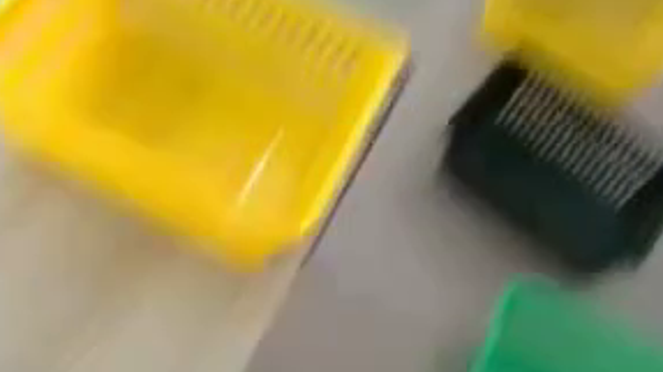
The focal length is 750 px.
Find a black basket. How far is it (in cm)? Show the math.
Pixel: (578, 176)
Edges: (472, 96), (656, 234)
Size in pixels = sqrt((656 - 472)^2 + (234 - 96)^2) = 230 px
True size: about 16.1 cm
Depth = focal length * true size / size in pixels = 750 * 16.1 / 230 = 52.5 cm
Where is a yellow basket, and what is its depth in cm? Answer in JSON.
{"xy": [162, 65], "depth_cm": 37.2}
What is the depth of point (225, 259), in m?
0.34
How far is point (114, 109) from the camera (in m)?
0.36
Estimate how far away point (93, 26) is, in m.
0.36
